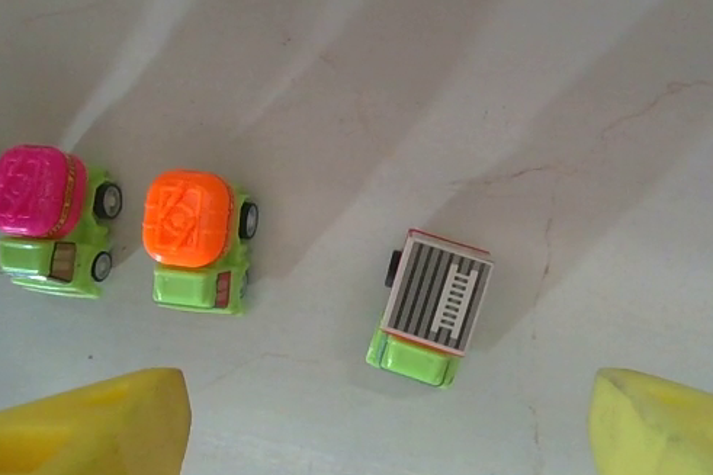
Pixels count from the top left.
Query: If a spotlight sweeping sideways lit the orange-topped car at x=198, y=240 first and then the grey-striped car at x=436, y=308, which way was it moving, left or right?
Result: right
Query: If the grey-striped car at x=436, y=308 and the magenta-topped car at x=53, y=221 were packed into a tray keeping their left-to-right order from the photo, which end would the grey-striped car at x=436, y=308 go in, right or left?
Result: right
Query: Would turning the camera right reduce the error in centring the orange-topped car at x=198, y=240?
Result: no
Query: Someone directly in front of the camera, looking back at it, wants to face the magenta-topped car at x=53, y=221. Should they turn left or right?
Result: right
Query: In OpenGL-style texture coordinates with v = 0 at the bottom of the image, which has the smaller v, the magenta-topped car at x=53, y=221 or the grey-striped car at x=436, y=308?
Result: the grey-striped car
